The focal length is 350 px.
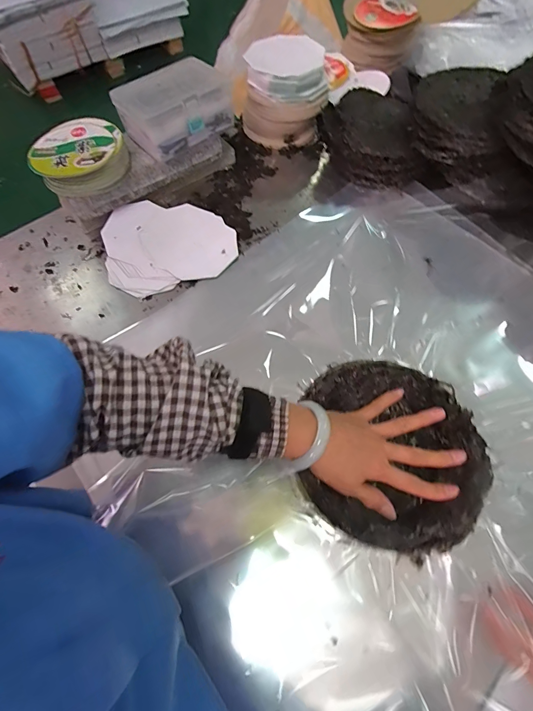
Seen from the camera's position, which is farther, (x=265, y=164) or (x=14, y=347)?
(x=265, y=164)

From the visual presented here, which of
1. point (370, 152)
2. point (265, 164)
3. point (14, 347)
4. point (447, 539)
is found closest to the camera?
point (14, 347)

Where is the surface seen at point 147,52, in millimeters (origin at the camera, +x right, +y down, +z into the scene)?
(-646, -1647, 1917)

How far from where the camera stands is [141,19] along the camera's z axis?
5.722ft

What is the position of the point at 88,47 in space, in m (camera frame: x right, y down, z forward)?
(-0.867, -1.500, 1.718)

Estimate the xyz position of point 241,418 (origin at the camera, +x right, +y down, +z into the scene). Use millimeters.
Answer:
(-23, 58, 327)

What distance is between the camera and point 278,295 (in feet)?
1.46

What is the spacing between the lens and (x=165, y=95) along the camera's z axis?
572 mm

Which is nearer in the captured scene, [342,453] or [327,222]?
[342,453]

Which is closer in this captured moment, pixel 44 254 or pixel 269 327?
pixel 269 327

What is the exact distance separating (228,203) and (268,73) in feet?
0.77

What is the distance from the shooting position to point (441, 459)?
1.235ft

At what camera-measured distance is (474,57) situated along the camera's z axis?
0.72 metres

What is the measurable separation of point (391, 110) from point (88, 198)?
58.1 cm

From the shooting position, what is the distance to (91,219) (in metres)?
0.62

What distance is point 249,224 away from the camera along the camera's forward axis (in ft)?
2.12

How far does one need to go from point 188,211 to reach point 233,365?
13.51 inches

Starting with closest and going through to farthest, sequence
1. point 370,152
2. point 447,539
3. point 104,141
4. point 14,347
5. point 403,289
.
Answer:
point 14,347, point 447,539, point 403,289, point 104,141, point 370,152

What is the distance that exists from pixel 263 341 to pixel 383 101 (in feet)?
1.88

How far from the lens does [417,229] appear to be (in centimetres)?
67.4

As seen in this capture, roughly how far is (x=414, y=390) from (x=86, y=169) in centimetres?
58.1

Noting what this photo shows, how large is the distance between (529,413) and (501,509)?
7.32 inches

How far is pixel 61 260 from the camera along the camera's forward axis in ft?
2.02
